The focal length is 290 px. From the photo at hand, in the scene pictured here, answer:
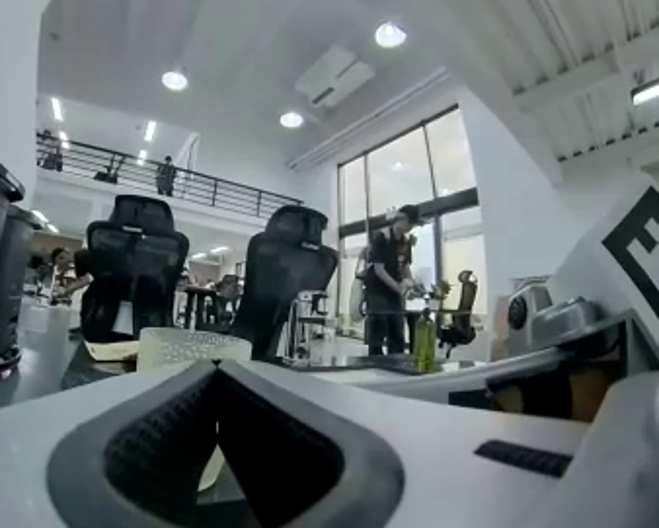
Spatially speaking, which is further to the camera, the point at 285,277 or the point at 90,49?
the point at 90,49

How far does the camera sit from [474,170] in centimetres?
560.3

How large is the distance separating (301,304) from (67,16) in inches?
260.78

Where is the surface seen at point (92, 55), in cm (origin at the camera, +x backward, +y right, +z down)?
(-362.8, -441.7, -422.9)

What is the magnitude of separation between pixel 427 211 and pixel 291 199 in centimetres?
325.4

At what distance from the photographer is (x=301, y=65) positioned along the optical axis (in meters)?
5.285

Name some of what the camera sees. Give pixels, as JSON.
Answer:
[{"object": "cup", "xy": [184, 345]}]

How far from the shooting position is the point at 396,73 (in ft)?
18.922

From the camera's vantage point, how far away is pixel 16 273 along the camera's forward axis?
3.570ft

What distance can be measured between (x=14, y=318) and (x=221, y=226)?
5.083 metres

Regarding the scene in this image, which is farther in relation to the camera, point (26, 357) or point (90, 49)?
point (90, 49)

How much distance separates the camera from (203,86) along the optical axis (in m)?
5.318

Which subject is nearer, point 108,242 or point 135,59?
point 108,242

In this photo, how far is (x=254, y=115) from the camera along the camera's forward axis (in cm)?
655.7

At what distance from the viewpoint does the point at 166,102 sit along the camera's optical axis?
17.301 ft

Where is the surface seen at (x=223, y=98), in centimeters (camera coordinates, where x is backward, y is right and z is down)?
(-579.1, -222.5, -383.0)

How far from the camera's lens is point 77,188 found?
376.1 cm

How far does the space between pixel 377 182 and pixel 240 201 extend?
3544mm
